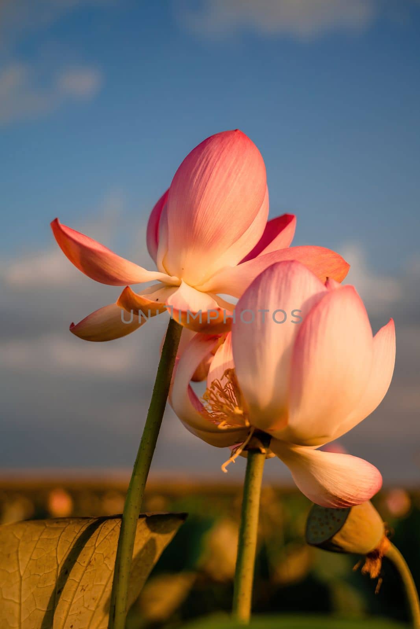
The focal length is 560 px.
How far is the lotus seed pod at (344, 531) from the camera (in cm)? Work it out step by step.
Edge pixels: (305, 528), (384, 528)
Physical size ≈ 9.3 cm
Size in the image = 384 - 305 = 79 px
Depth = focal length × physical size / size in the image = 560 × 9.3 / 79 = 65.9 cm
